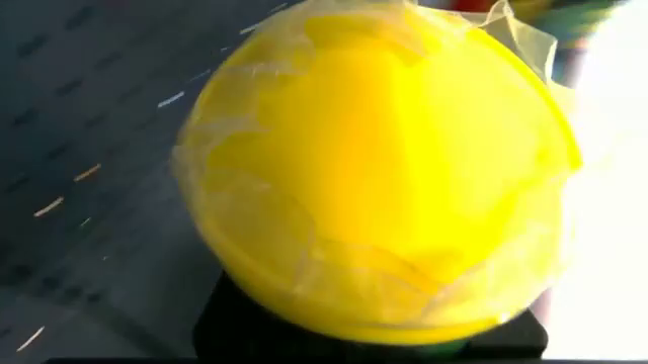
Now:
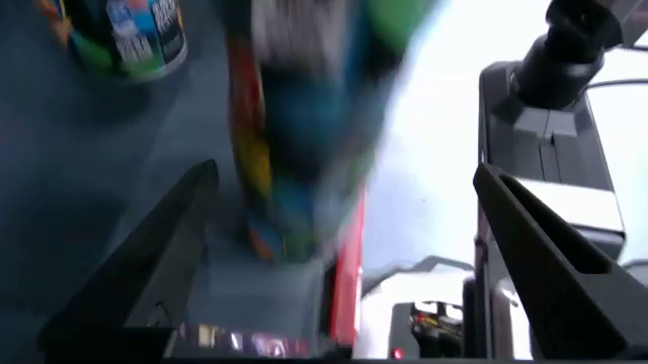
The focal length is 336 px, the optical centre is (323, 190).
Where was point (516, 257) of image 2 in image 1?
on the gripper
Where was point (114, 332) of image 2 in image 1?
on the gripper
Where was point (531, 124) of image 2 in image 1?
out of view
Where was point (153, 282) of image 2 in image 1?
on the gripper
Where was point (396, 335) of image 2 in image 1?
out of view
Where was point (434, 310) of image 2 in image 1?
out of view
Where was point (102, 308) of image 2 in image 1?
on the gripper
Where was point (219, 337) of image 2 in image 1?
out of view
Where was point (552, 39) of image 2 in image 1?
out of view
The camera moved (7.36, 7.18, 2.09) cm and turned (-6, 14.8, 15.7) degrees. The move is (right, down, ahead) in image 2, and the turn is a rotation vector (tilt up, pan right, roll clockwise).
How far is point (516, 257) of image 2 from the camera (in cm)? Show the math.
Match in image 1: it moves with the camera, so can't triangulate
Depth by eye ~ 10.5 cm
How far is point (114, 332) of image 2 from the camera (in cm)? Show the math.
Match in image 1: it moves with the camera, so can't triangulate
Depth by eye ~ 6.5 cm
